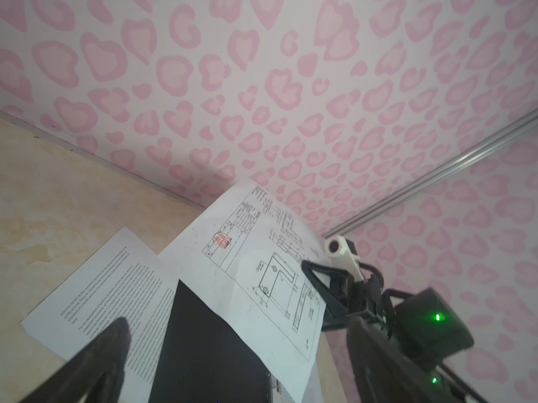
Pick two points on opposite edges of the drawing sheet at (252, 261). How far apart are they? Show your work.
Actual span ≈ 20.7 cm
Endpoints: (204, 211), (320, 331)
Apparent span = √((320 − 204)² + (331 − 211)²) = 167 px
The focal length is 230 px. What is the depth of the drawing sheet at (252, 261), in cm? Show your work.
Distance = focal length × actual span ÷ apparent span = 230 × 20.7 ÷ 167 = 28.5 cm
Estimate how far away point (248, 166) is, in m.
0.630
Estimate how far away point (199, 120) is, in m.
0.515
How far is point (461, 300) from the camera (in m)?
0.626
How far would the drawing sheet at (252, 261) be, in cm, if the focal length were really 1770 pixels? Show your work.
Distance = focal length × actual span ÷ apparent span = 1770 × 20.7 ÷ 167 = 219.4 cm
